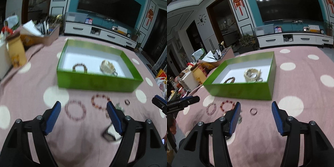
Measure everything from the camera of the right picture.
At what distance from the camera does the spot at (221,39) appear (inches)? 95.4in from the camera.
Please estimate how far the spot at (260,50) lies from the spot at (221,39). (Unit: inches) The distance is about 100.1in.
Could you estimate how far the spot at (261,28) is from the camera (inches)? Maybe 58.6in.
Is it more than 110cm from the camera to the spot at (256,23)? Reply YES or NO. YES
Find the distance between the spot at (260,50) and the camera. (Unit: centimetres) Around 56.5cm.
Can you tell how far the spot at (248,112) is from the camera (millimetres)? I'd estimate 219mm.
